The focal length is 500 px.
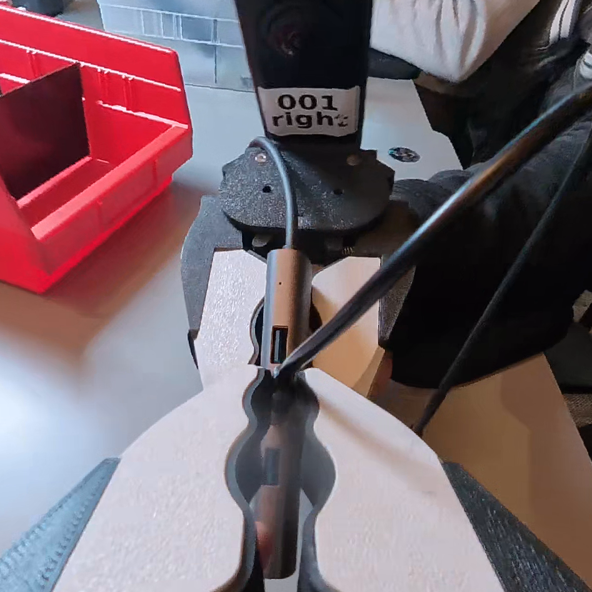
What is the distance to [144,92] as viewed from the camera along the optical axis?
0.470 metres

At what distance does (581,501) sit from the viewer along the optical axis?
0.911ft

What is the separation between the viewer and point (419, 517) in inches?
3.01

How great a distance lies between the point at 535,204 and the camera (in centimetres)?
35.6

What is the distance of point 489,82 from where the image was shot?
978 mm

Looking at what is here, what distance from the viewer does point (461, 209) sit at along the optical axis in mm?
98

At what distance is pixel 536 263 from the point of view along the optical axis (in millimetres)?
373

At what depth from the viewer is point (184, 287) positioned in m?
0.205

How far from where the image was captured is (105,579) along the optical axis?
0.208ft
